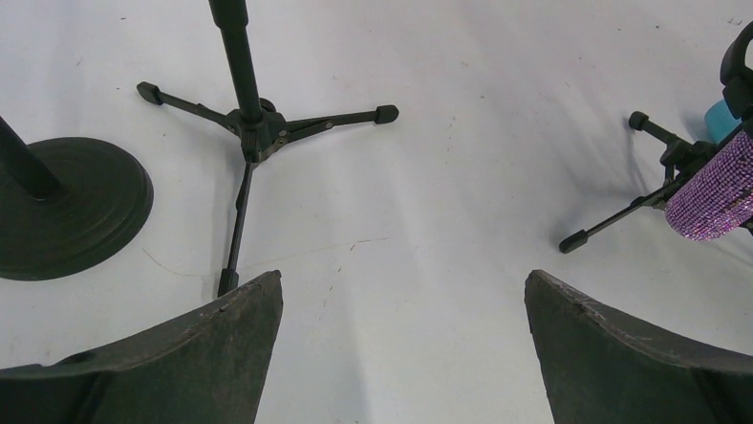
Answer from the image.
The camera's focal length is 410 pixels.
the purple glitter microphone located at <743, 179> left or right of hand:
right
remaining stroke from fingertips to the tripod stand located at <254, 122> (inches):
6
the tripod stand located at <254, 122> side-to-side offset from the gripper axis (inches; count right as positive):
-4
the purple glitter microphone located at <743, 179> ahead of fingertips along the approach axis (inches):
3
